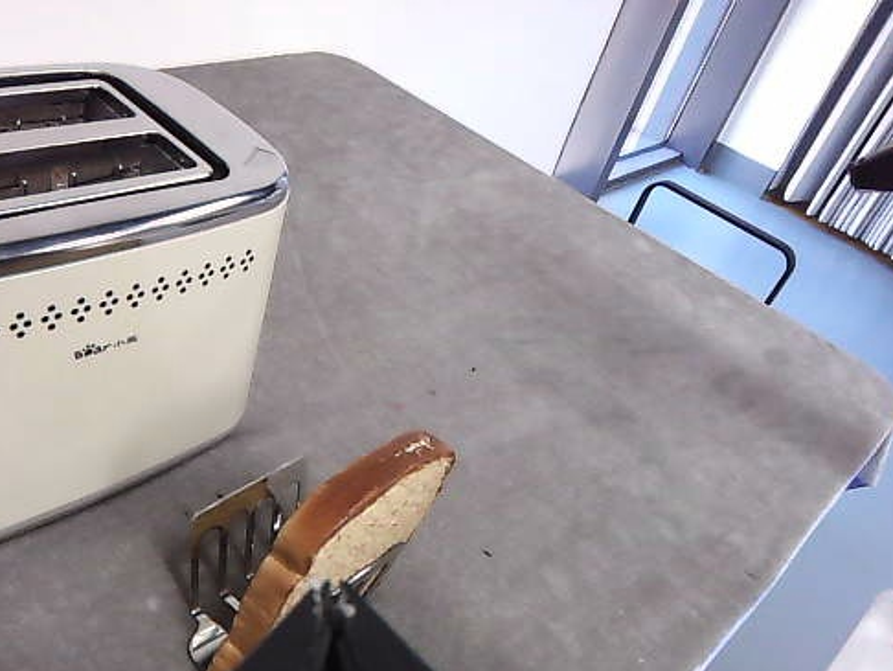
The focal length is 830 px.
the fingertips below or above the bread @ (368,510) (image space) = below
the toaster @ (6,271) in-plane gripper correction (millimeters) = left 124, then up 21
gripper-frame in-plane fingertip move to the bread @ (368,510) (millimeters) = right 14, then down 67
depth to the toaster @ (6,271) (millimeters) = 320
